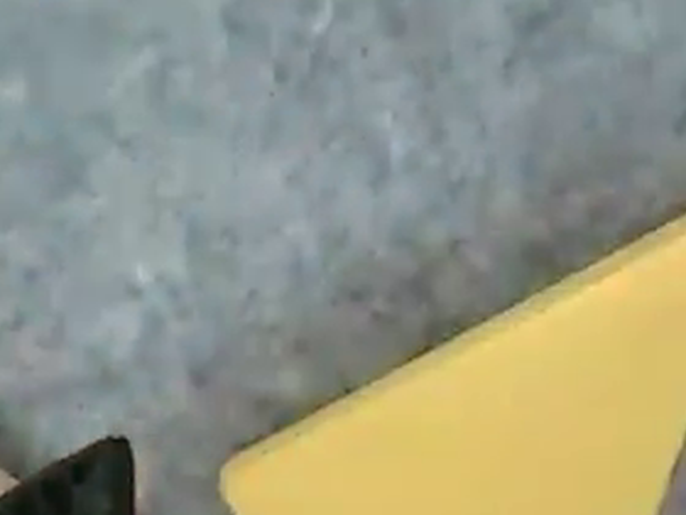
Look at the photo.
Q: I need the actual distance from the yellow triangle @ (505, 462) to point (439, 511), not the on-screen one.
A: Somewhere around 0.4in.
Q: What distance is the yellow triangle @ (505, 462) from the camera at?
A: Close to 5.2in.
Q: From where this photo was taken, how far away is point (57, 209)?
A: The depth is 4.9in.
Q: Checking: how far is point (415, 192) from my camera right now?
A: Estimated at 5.2in.
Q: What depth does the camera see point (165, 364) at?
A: About 5.3in from the camera.
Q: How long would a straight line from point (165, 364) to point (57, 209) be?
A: About 0.9in apart.
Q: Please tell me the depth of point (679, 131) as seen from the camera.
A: 5.4in, roughly.
